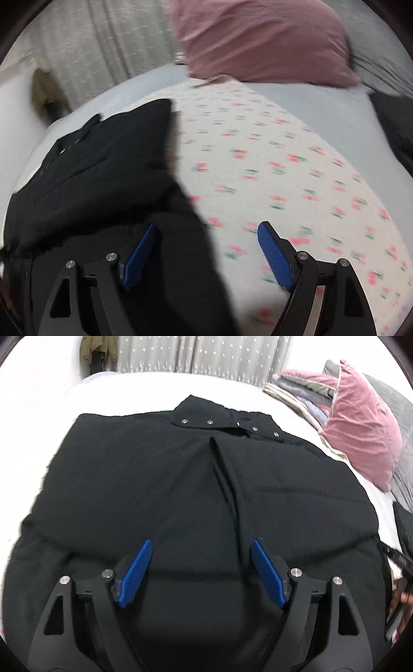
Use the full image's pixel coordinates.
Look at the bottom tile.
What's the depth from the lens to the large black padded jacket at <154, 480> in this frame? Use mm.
142 mm
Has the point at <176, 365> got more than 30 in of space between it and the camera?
yes
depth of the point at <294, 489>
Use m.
0.158 m
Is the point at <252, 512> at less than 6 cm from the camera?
no
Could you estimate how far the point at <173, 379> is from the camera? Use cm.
64.6 cm
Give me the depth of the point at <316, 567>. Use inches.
4.6 in
